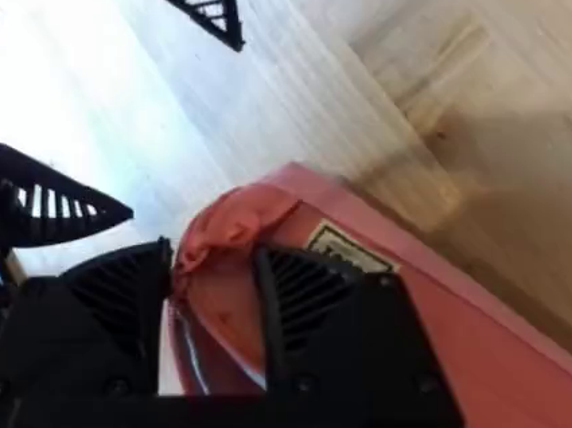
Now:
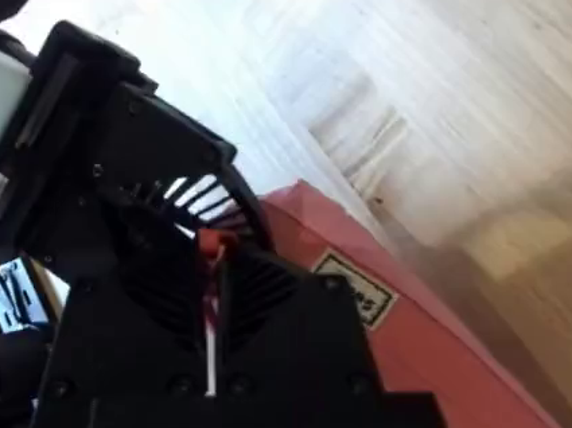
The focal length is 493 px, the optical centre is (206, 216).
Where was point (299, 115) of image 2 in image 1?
[339, 25]
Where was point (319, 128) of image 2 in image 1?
[364, 41]
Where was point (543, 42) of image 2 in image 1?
out of view
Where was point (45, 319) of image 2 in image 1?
out of view
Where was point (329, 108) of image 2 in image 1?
[379, 13]
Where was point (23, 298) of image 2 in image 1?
out of view
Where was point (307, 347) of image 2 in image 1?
on the gripper
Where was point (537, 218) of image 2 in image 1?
out of view
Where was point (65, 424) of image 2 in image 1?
on the gripper
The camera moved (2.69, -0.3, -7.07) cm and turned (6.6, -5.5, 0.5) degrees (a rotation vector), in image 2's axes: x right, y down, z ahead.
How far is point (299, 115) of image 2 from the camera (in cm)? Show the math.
Same point in image 1: (339, 25)
Lens distortion: small
Without the rotation = (339, 25) rotated by (-6.6, 5.5, -0.5) degrees = (384, 82)
Parallax in x = 384 - 299 = 85 px
Pixels from centre = 384 - 206 = 178 px
Depth = (focal length * move right - pixels from centre * move ahead) / parallax = (493 * 2.69 - 178 * (-7.07)) / 85 = (1326.17 - (-1258.46)) / 85 = 2584.63 / 85 = 30.4 cm
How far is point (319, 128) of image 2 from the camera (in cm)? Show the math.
Same point in image 1: (364, 41)
Lens distortion: small
Without the rotation = (364, 41) rotated by (-6.6, 5.5, -0.5) degrees = (410, 96)
Parallax in x = 410 - 319 = 91 px
Pixels from centre = 410 - 206 = 204 px
Depth = (focal length * move right - pixels from centre * move ahead) / parallax = (493 * 2.69 - 204 * (-7.07)) / 91 = (1326.17 - (-1442.28)) / 91 = 2768.45 / 91 = 30.4 cm
